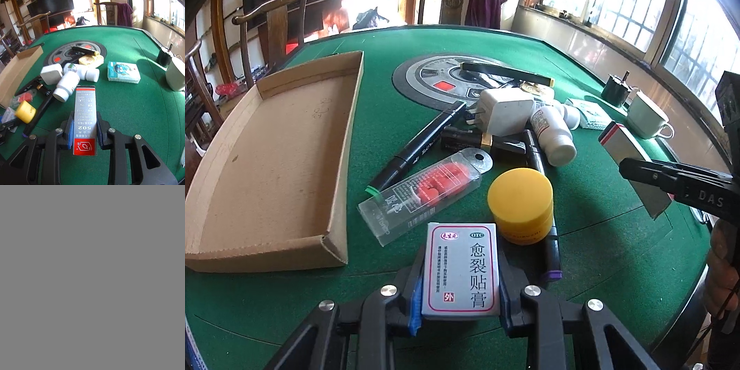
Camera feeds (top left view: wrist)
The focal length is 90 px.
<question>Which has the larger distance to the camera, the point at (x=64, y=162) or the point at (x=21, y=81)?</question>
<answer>the point at (x=21, y=81)</answer>
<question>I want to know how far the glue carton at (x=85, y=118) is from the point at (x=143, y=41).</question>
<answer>47 centimeters</answer>
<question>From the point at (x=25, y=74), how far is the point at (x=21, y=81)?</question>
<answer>4 centimeters</answer>
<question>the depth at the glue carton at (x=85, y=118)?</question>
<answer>10 centimeters</answer>
